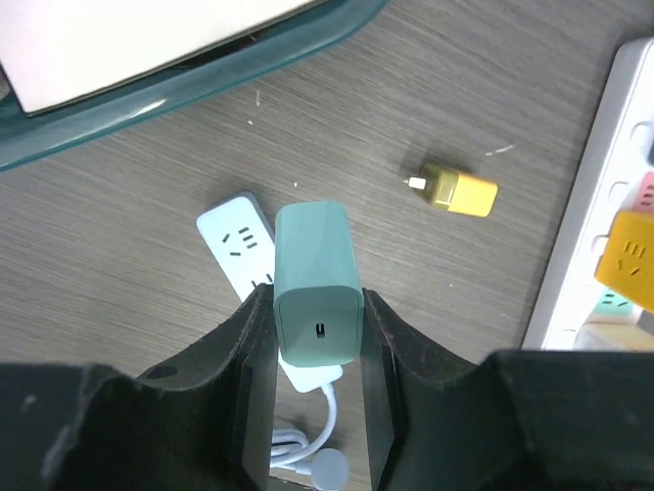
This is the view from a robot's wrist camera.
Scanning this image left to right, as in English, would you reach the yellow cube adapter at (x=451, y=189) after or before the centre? After.
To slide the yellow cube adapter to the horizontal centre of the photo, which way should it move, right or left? Left.
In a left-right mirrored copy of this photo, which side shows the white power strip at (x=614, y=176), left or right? Left.
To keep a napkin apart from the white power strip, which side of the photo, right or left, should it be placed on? Left.
